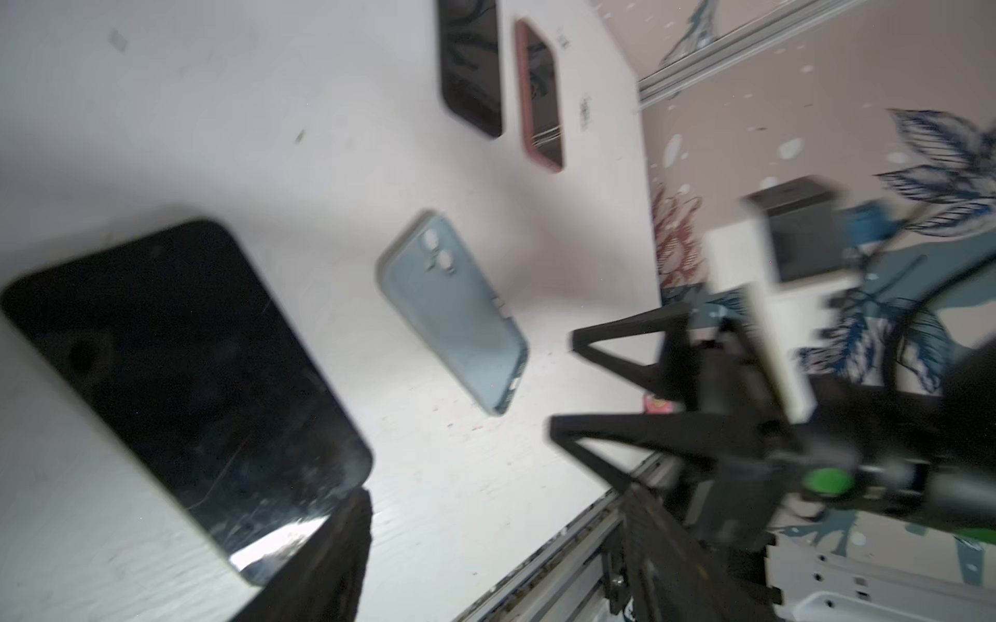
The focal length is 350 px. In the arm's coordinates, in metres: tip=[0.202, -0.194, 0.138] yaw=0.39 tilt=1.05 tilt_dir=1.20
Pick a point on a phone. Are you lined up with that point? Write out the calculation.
Phone: pixel (430, 279)
Going straight down, the gripper lands at: (292, 451)
Error right in the picture ~ 0.085 m
Error up in the picture ~ 0.100 m
Picture right, in the arm's axes = (cos(yaw), sin(yaw)) = (cos(0.39), sin(0.39)) = (0.925, 0.380)
Picture up, in the arm's axes = (-sin(yaw), cos(yaw)) = (-0.380, 0.925)
Move = error right * picture right + error up * picture up = 0.085 * (0.925, 0.380) + 0.100 * (-0.380, 0.925) = (0.041, 0.125) m
Goal = tip + move = (0.202, -0.194) + (0.041, 0.125) = (0.243, -0.069) m
Length of the move = sqrt(0.041**2 + 0.125**2) = 0.132 m
Lined up (within 0.02 m)? 0.132 >= 0.02, so no
